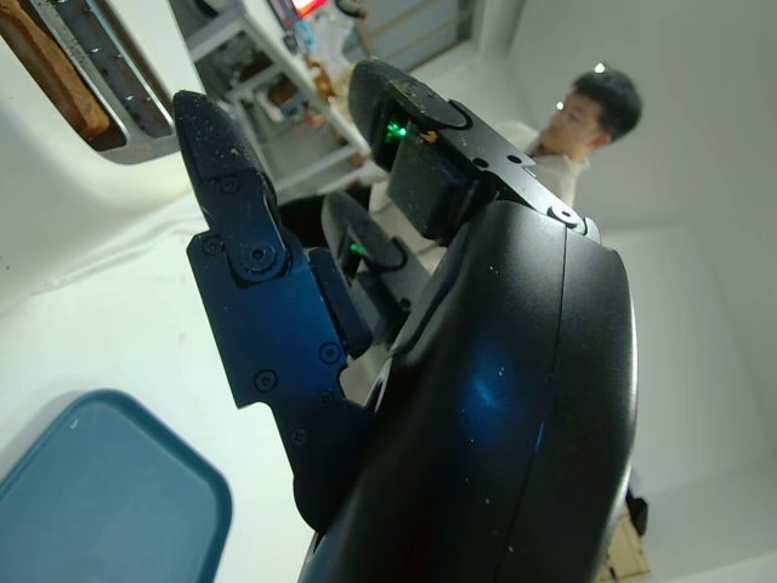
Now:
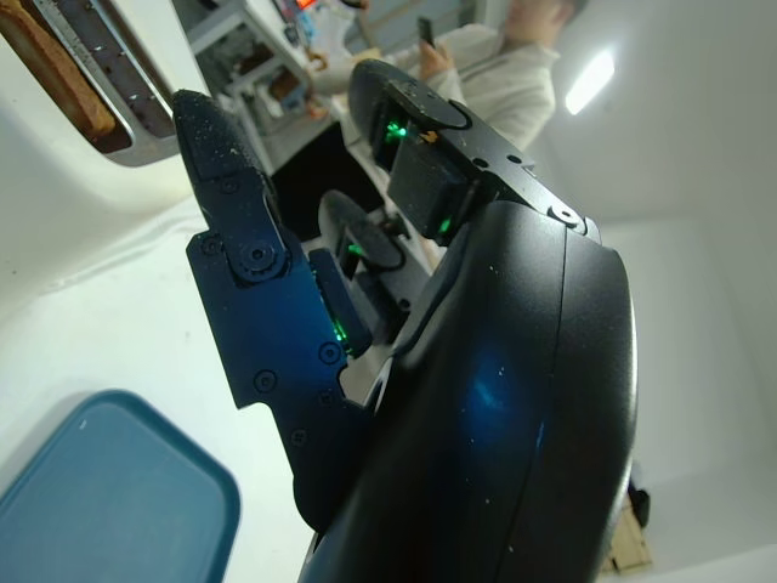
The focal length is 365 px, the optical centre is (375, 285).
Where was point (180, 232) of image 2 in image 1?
[175, 234]
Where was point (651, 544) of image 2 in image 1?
[649, 554]
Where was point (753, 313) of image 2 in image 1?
[749, 321]
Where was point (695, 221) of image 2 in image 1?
[690, 229]
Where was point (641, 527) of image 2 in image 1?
[639, 536]
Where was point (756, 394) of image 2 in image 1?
[753, 401]
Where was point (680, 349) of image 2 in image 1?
[677, 356]
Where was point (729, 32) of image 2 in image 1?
[723, 42]
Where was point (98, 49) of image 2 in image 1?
[95, 51]
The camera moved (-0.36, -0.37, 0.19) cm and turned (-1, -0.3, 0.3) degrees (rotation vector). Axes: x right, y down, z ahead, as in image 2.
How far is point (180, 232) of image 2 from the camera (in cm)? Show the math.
Same point in image 1: (175, 234)
Lens distortion: small
Corrected for the turn = (175, 234) rotated by (1, 0.3, -0.3) degrees = (177, 229)
Shift in x = 177 − 180 = -3 px, too small to triangulate
Depth by eye ≈ 40.6 cm
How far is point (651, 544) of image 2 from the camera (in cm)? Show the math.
Same point in image 1: (649, 554)
Lens distortion: too large to triangulate
Depth by eye ≈ 252.8 cm
